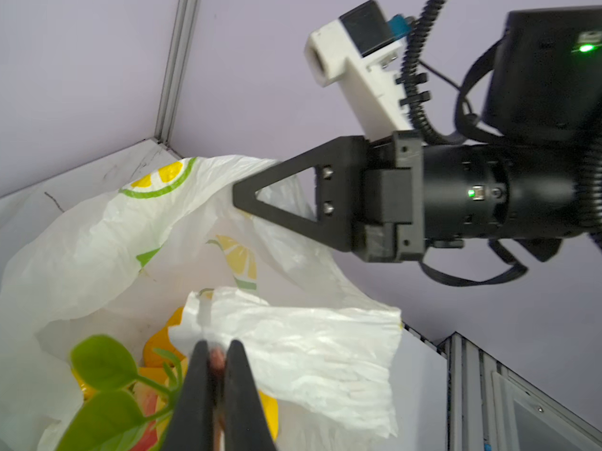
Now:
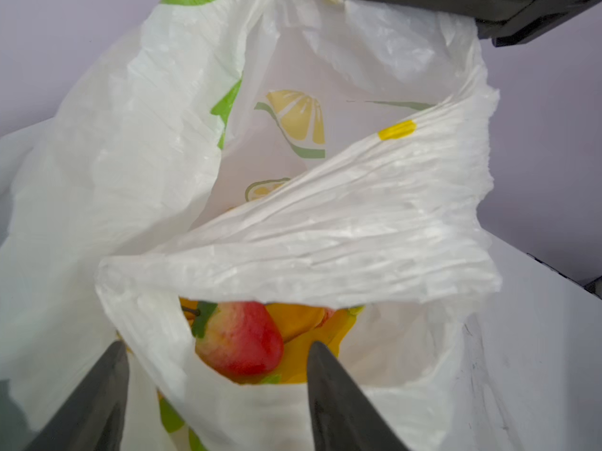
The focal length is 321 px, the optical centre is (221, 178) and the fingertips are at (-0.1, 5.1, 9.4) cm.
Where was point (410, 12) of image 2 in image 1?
[292, 232]
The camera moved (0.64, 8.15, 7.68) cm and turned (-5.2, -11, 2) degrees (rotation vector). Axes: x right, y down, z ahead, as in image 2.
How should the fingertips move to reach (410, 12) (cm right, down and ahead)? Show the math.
In image 1: (292, 232)
Lens distortion: small
Corrected for the turn = (292, 232) rotated by (5.2, 11, -2) degrees = (361, 201)
Shift in y = 201 − 12 = 189 px
Pixels from centre = 201 − 178 = 23 px
Depth = (focal length × move down − pixels from centre × move ahead) / shift = (321 × 8.15 − 23 × 7.68) / 189 = (2616.15 − 176.64) / 189 = 2439.51 / 189 = 12.9 cm
Right of the camera ≈ 7.7 cm
Down from the camera ≈ -6.3 cm
Offset = (right, down, depth) − fingertips = (7.7, -6.3, 12.9) − (-0.1, 5.1, 9.4) = (7.8, -11.4, 3.5) cm
If I closed now, would that point be between the fingertips? no
